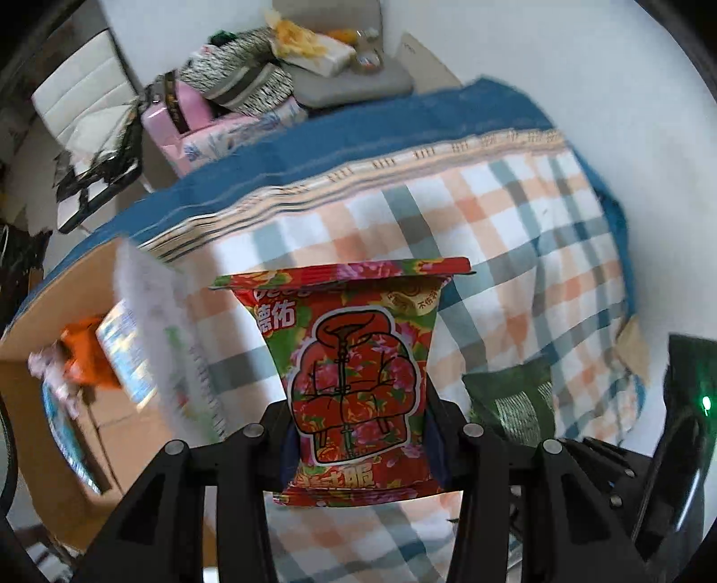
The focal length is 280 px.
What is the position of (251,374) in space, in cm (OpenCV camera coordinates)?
(-10.4, 6.5, 24.0)

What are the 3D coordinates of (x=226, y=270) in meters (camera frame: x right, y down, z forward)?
(-0.134, -0.035, 0.248)

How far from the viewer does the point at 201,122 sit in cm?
66.0

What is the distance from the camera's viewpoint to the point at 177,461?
0.182ft

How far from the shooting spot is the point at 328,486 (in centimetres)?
8.8

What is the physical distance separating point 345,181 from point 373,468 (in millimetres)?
273

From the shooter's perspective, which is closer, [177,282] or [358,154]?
[177,282]

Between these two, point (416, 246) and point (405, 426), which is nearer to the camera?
point (405, 426)

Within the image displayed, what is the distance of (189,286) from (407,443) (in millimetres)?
255

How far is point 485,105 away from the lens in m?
0.310

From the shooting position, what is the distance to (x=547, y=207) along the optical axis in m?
0.296

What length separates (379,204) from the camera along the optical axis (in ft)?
0.917

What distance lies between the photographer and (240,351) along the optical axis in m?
0.242

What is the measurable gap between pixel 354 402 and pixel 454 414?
36 millimetres

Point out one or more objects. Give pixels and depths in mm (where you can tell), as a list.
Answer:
- box (67, 358)
- red pack (354, 381): 88 mm

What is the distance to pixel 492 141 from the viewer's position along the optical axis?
0.296 meters

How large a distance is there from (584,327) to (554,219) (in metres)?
0.170
